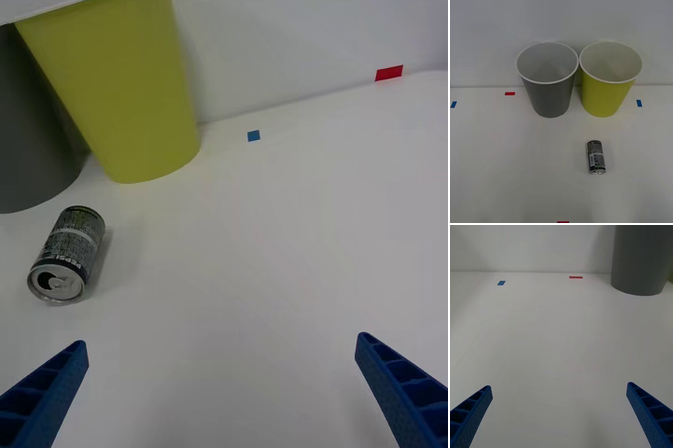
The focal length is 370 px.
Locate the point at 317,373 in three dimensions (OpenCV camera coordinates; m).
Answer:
(0.063, 0.100, 0.241)

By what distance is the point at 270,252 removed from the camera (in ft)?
1.147

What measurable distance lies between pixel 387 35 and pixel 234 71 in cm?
25.0

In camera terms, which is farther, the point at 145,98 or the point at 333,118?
the point at 333,118

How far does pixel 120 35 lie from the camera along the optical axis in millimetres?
415

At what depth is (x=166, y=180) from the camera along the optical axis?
527mm

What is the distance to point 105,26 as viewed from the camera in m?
0.404

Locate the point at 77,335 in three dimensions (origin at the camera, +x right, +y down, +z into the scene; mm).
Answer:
(-130, 99, 318)

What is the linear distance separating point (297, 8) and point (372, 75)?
6.72 inches

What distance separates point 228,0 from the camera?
564mm

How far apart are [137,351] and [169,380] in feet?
0.138

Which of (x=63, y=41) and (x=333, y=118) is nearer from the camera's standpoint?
(x=63, y=41)

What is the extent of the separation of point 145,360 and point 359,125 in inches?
16.84

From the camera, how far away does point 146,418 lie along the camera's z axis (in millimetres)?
241

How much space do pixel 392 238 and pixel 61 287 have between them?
310 millimetres

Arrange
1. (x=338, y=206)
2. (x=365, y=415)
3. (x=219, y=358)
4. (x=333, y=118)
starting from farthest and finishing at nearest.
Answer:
(x=333, y=118) → (x=338, y=206) → (x=219, y=358) → (x=365, y=415)

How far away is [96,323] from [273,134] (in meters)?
0.383

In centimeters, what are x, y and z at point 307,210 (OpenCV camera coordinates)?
(8.8, -1.4, 39.1)

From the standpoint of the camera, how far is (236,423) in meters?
0.225

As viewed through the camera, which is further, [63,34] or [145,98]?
[145,98]

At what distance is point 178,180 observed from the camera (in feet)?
1.697

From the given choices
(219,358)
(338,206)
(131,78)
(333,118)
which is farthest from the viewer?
(333,118)

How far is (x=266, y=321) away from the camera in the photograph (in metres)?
0.285
